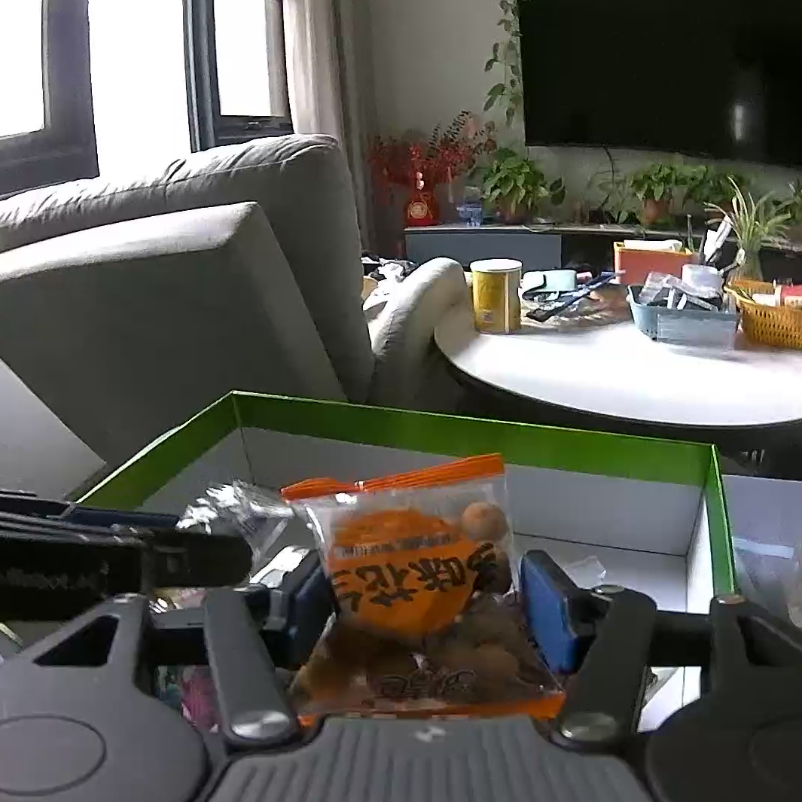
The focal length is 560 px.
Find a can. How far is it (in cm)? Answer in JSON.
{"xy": [496, 297], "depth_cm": 91.6}
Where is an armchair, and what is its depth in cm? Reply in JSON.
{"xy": [180, 290], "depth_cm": 51.6}
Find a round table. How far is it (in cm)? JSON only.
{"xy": [617, 380], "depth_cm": 72.9}
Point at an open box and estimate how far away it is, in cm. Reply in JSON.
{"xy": [718, 501], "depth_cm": 20.9}
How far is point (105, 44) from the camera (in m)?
1.166
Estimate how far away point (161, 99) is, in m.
1.466
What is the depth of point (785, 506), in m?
0.300
